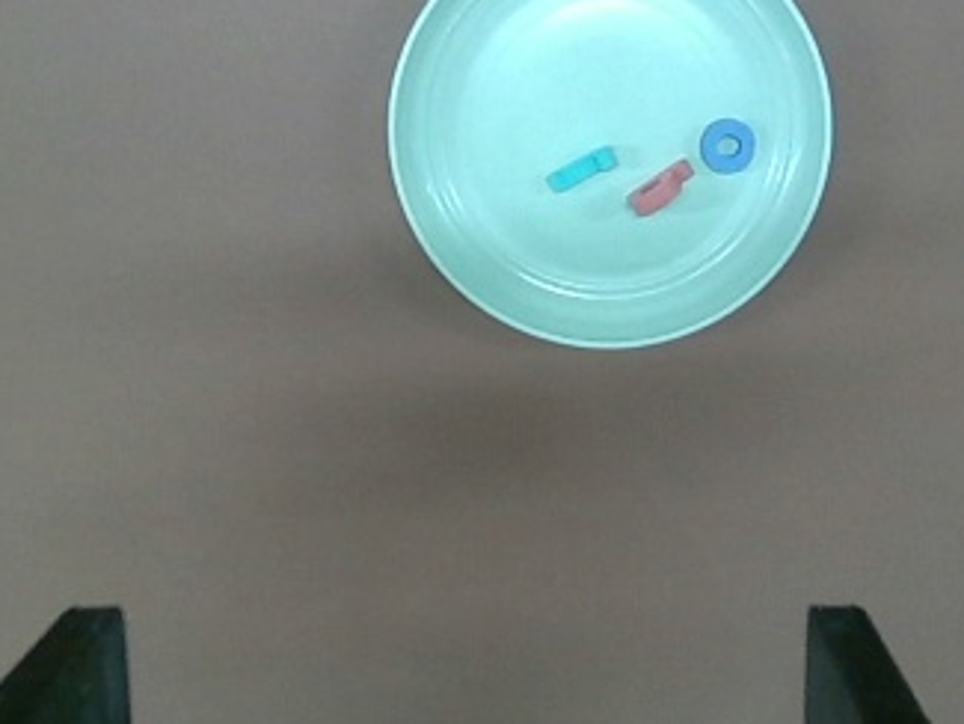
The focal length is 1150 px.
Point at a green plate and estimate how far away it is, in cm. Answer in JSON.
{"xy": [609, 28], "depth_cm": 52.5}
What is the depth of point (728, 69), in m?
0.527
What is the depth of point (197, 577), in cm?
57.8
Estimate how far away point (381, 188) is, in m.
0.543
